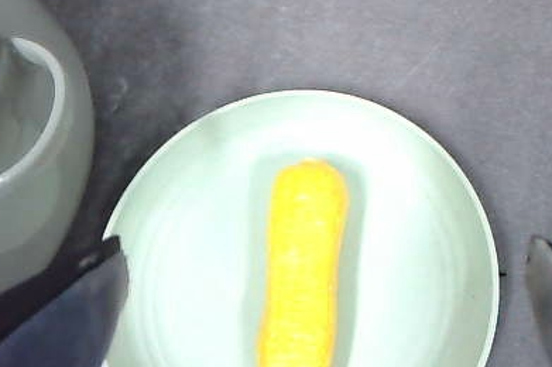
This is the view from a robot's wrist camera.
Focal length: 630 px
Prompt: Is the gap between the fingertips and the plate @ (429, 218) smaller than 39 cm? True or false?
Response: True.

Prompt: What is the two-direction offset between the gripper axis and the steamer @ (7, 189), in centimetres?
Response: The gripper should go 12.1 cm left and 3.7 cm down.

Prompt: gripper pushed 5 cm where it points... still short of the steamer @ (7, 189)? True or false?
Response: True.

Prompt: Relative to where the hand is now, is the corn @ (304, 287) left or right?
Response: Easy: left.

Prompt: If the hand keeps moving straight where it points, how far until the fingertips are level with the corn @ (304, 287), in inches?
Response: The corn @ (304, 287): 5.3 in.

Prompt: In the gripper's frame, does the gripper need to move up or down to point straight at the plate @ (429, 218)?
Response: In the gripper's own frame, pointing straight at the plate @ (429, 218) requires the gripper to move down.

